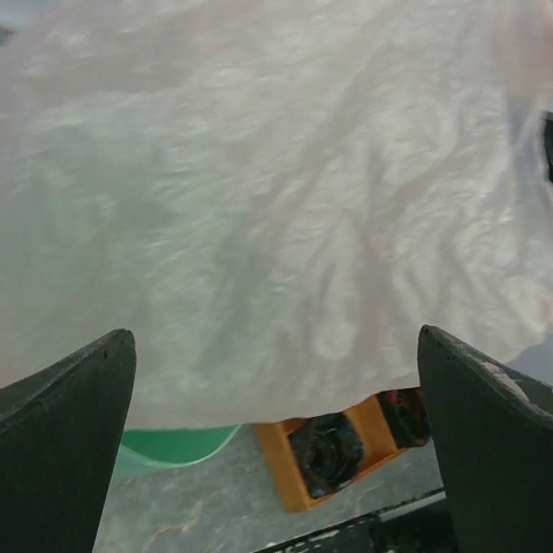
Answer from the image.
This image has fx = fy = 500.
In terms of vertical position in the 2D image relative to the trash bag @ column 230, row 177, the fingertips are further down.
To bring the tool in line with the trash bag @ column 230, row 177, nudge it left.
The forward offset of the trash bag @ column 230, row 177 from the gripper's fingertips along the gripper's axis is 0.072 m.
